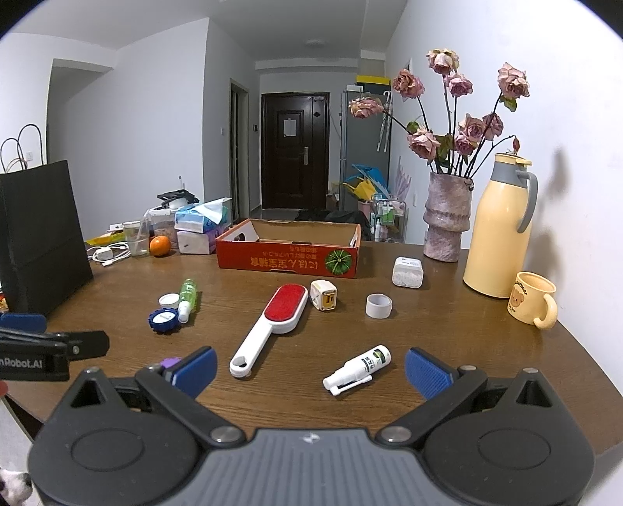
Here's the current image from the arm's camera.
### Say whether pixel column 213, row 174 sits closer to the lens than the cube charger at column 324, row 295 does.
no

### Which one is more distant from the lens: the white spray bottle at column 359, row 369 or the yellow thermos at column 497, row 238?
the yellow thermos

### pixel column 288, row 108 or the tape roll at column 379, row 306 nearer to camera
the tape roll at column 379, row 306

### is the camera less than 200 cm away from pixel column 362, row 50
no

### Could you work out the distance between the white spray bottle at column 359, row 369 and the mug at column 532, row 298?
roughly 37.3 cm

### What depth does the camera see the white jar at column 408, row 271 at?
roughly 57.8 cm

